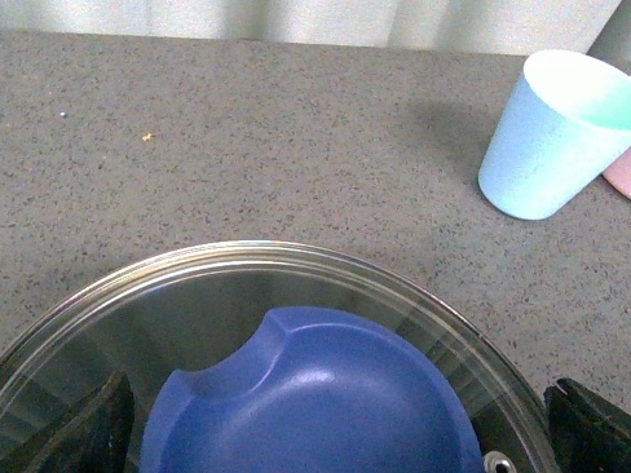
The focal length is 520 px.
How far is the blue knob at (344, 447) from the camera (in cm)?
8.9
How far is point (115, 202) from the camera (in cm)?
28.7
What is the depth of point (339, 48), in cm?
43.0
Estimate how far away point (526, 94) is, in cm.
28.8
